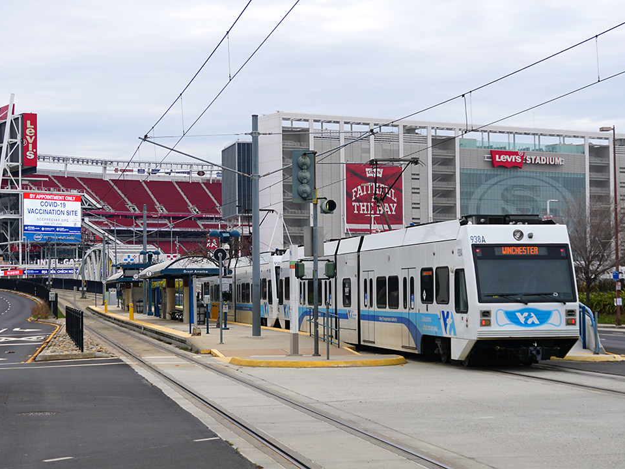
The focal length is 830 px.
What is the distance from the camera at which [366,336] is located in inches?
879

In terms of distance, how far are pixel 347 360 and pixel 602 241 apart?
107ft

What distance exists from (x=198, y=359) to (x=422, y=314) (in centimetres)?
625

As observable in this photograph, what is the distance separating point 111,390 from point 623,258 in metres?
44.8

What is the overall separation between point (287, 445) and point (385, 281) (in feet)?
39.9

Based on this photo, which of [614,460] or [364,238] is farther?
[364,238]

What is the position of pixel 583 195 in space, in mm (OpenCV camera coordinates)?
(23621, -3439, 72194)

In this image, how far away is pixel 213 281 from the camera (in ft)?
151

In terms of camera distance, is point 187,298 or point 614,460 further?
point 187,298

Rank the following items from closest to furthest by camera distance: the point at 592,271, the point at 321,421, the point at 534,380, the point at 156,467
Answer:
the point at 156,467
the point at 321,421
the point at 534,380
the point at 592,271

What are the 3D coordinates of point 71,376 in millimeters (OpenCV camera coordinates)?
(-5101, 3017, 17472)

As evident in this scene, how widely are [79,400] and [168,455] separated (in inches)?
205

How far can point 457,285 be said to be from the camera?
17642 millimetres

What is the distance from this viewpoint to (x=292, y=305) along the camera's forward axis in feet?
71.0

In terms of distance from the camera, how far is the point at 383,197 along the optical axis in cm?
2648

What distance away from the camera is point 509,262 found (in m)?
17.5

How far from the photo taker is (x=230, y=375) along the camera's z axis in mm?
17413

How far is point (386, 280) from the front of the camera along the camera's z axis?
2098 centimetres

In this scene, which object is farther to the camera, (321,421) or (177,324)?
(177,324)

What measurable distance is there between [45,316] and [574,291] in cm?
4524

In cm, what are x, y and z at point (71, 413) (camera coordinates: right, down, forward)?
(-345, 257, 1180)

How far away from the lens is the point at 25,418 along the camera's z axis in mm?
11377

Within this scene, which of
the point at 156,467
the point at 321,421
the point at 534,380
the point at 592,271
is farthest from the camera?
the point at 592,271
